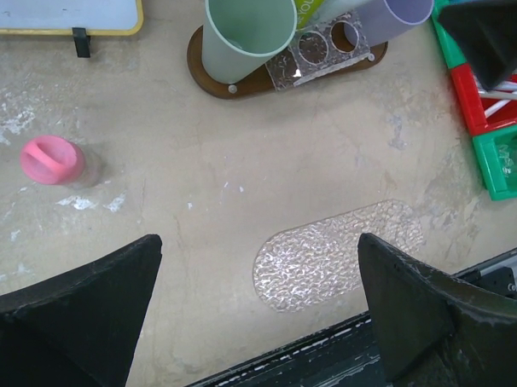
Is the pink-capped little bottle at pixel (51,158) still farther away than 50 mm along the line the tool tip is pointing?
yes

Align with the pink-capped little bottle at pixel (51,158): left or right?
Left, as far as I can tell.

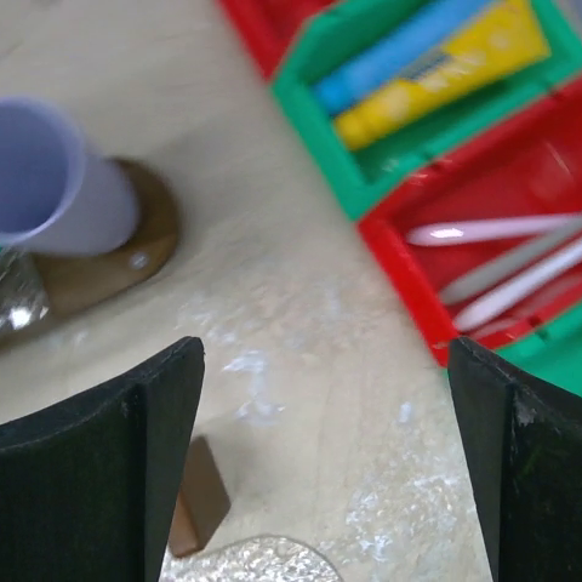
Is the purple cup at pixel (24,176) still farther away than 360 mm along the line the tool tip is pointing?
no

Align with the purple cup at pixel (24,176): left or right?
Left, as far as I can tell.

